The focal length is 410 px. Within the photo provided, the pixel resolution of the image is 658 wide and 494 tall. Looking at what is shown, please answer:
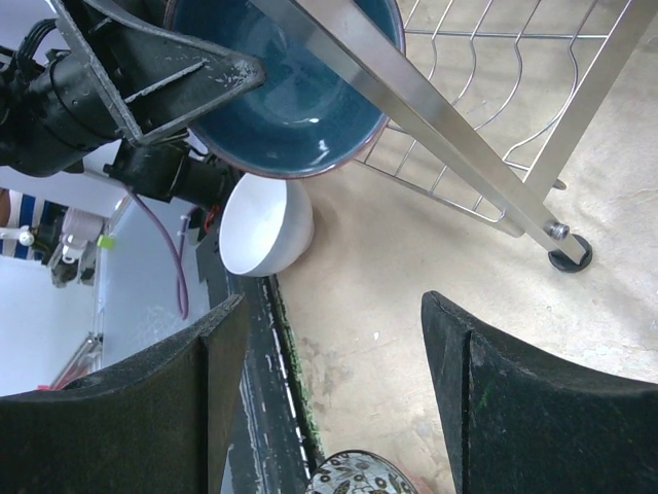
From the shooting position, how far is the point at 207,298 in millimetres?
555

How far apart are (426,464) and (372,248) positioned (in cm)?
17.8

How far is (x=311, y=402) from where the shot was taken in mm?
375

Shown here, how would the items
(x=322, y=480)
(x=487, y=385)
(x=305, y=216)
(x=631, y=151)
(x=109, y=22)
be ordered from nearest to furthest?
1. (x=487, y=385)
2. (x=109, y=22)
3. (x=631, y=151)
4. (x=322, y=480)
5. (x=305, y=216)

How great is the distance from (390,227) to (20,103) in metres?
0.286

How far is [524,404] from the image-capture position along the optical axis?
66mm

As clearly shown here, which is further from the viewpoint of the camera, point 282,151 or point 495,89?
point 495,89

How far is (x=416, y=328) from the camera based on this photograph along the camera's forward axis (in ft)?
1.031

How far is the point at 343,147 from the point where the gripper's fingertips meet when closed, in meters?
0.134

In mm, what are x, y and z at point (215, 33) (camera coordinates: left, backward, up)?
(73, -242, 132)

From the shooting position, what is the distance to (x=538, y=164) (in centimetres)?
20.2

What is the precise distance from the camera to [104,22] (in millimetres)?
213

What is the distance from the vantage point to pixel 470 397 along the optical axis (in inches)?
3.71

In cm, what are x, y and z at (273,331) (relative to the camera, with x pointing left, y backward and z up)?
(6.7, -43.6, -8.5)

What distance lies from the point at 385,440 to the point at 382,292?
117mm

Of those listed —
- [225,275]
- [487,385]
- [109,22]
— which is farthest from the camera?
[225,275]

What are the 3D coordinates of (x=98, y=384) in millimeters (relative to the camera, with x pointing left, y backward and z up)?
(42, -70, -23)

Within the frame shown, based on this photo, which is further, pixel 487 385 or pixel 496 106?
pixel 496 106

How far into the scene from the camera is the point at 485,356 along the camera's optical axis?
0.280ft

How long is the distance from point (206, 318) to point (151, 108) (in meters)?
0.169

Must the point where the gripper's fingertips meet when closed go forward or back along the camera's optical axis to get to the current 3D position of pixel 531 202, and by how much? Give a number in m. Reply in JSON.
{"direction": "forward", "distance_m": 0.024}

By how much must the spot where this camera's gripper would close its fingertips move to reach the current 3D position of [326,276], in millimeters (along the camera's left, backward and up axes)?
(8, -254, -8)

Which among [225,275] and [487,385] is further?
[225,275]

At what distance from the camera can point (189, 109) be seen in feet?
0.759

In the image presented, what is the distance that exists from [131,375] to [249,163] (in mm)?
197

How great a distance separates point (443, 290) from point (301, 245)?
15.4 cm

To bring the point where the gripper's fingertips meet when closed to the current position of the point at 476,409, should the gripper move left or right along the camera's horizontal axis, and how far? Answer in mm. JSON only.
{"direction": "right", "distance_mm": 33}
